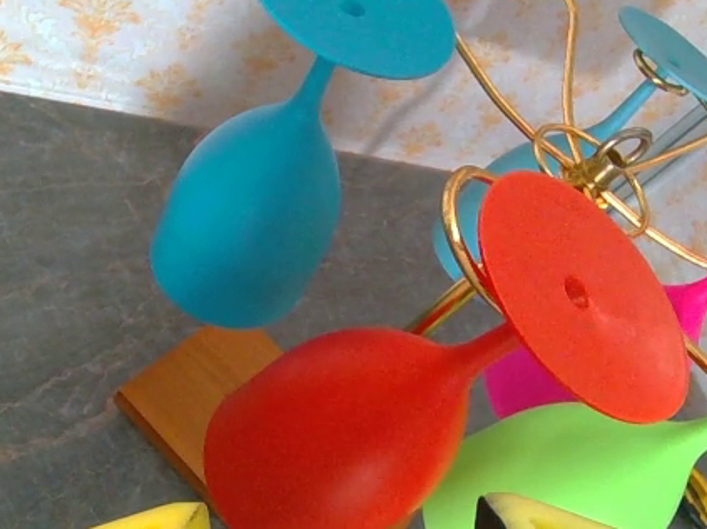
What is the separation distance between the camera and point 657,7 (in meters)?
0.670

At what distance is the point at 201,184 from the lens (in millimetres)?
281

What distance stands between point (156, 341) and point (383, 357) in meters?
0.310

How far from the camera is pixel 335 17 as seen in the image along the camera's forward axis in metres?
0.214

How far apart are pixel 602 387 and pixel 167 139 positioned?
0.526 meters

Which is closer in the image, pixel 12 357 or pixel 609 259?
pixel 609 259

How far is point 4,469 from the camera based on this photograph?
0.387 m

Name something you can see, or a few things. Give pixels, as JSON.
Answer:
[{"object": "red glass", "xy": [336, 444]}]

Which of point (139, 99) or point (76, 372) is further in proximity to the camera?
point (139, 99)

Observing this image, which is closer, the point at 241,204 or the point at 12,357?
the point at 241,204

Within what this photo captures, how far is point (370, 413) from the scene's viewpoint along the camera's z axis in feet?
0.703

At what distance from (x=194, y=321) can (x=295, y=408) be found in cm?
30.0

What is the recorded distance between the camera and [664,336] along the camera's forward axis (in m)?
0.183

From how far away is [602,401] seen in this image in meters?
0.151

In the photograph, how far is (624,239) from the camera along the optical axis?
20.0 centimetres

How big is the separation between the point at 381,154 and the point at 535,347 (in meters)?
0.620

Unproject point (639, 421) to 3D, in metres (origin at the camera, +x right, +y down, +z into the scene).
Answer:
(0.067, 0.037, 0.154)

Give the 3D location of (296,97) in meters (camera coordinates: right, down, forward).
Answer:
(-0.022, -0.065, 0.256)
